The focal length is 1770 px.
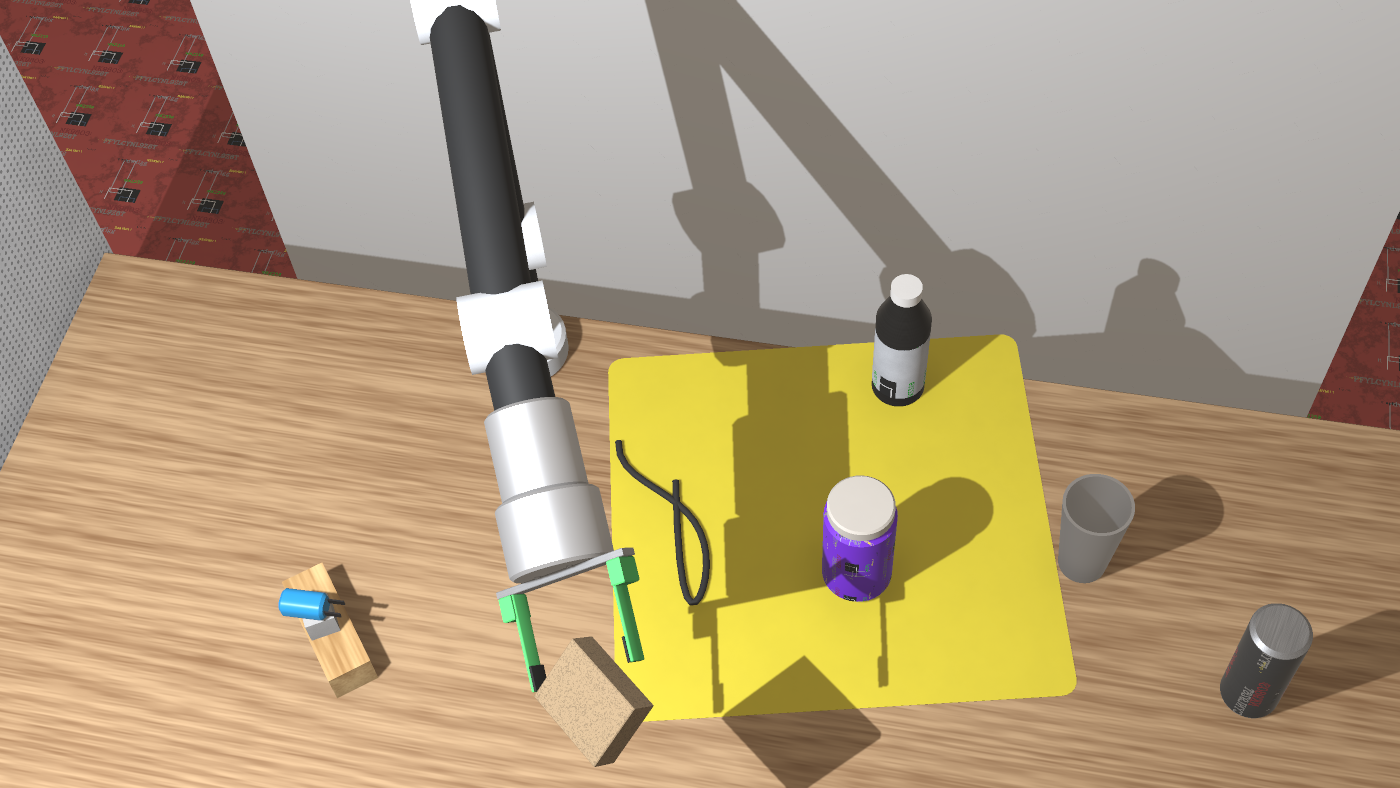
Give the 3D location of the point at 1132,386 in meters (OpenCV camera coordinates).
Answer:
(0.588, -0.010, 2.410)

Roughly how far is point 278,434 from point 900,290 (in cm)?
65.6

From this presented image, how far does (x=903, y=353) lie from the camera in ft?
5.68

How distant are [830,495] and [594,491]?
29.5 centimetres

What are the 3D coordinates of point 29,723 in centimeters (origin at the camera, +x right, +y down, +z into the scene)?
(-62.9, 30.9, 166.0)

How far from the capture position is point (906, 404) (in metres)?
1.81

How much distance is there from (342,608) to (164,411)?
339 mm

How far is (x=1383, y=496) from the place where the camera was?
68.14 inches

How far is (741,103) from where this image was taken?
209.1cm

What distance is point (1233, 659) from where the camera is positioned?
1.57 metres

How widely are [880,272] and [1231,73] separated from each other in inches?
22.06

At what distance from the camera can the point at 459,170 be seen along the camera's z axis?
1.46 meters

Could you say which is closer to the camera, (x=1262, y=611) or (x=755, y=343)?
(x=1262, y=611)

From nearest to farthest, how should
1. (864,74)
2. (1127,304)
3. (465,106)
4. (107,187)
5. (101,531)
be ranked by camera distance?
(465,106) < (101,531) < (864,74) < (1127,304) < (107,187)

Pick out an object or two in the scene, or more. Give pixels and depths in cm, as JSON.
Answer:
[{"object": "bottle", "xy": [901, 343], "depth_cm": 171.8}, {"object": "plug", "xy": [306, 604], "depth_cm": 161.6}]

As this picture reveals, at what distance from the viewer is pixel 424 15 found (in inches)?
58.95

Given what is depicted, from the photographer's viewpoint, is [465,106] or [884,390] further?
[884,390]

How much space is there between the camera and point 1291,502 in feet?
5.68
